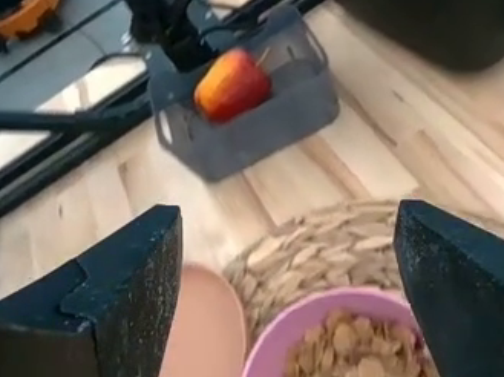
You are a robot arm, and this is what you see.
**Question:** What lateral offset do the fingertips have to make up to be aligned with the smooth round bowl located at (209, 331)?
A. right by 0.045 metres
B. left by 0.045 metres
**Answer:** B. left by 0.045 metres

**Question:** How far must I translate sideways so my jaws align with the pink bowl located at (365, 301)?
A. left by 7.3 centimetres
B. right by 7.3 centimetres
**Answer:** B. right by 7.3 centimetres

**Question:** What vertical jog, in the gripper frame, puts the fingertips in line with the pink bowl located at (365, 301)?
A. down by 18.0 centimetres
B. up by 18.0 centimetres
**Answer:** A. down by 18.0 centimetres

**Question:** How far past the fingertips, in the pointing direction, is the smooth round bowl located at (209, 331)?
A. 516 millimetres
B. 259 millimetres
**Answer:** B. 259 millimetres

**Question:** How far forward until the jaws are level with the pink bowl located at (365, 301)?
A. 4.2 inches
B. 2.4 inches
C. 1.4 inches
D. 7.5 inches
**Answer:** D. 7.5 inches

